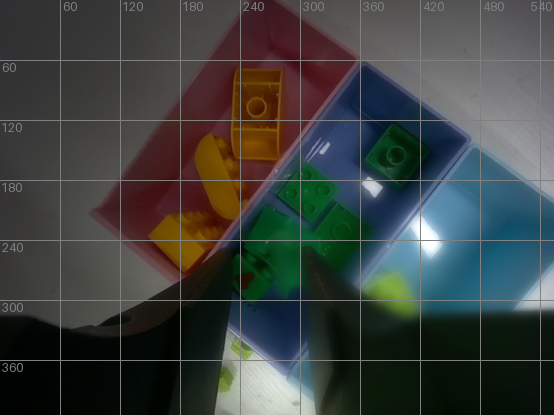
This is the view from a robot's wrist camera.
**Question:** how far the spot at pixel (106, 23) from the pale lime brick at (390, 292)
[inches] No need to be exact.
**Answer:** Roughly 12 inches in a straight line.

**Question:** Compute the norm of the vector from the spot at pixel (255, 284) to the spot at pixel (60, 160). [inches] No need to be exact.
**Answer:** I'd say 8 inches.

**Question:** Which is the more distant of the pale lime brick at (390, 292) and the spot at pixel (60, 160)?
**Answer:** I think the spot at pixel (60, 160).

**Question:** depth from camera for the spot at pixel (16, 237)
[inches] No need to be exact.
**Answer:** About 11 inches.

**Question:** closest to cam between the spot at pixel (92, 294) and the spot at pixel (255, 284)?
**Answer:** The spot at pixel (255, 284), it seems.

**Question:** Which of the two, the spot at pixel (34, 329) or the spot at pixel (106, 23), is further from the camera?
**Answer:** The spot at pixel (106, 23), I'd say.

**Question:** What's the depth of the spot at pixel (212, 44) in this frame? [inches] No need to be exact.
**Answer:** 11 inches, roughly.

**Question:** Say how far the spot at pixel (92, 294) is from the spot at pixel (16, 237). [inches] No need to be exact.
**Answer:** Looks like 3 inches.

